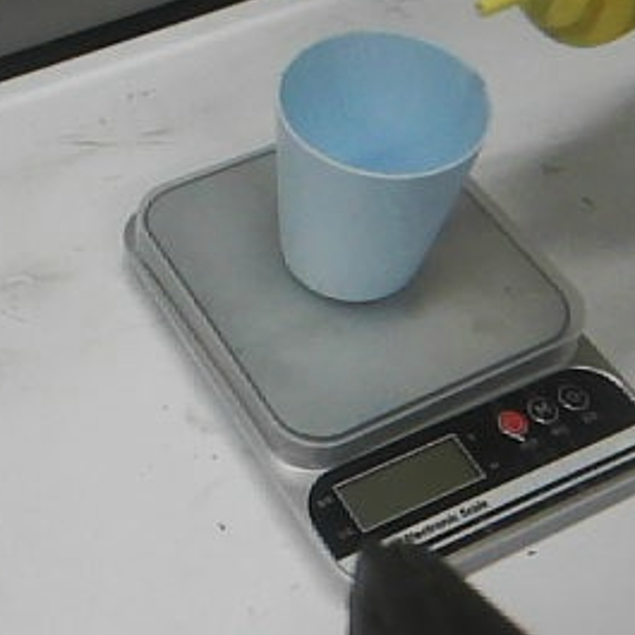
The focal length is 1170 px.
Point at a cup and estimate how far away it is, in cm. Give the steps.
Pixel: (382, 111)
Edges: (374, 297), (386, 34)
Size in the image = √((386 − 374)² + (297 − 34)²) = 263 px
Physical size ≈ 9.8 cm
Distance = focal length × physical size ÷ size in the image = 1170 × 9.8 ÷ 263 = 43.6 cm
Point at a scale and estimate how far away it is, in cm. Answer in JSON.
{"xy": [446, 415], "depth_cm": 44.9}
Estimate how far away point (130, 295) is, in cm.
51.3
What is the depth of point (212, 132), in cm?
57.6
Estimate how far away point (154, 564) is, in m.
0.43
